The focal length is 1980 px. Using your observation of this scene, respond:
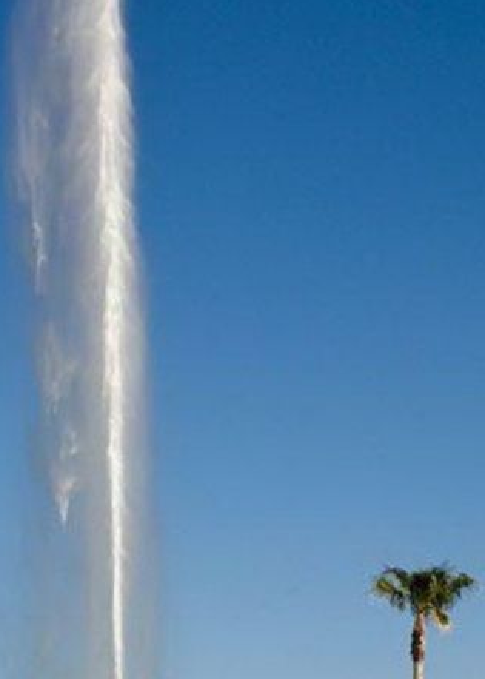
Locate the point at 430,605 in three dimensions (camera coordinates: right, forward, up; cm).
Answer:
(560, 5896, -793)

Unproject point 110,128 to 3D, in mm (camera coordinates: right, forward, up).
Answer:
(-3062, 46077, 4866)

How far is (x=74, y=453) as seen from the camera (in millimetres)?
44971

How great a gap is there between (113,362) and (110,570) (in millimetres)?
4745

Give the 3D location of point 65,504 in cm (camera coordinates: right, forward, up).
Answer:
(-404, 4506, -375)

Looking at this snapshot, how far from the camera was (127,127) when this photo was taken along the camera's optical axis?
4650cm

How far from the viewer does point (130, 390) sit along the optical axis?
4532 centimetres

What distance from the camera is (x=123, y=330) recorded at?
45387 millimetres

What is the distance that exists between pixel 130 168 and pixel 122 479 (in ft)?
24.3

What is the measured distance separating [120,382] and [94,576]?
4452 millimetres

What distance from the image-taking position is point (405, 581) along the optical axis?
2333 inches

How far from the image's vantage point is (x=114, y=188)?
4604 cm

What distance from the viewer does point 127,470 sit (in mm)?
44515

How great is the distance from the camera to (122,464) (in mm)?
44457

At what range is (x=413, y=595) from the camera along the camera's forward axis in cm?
5909
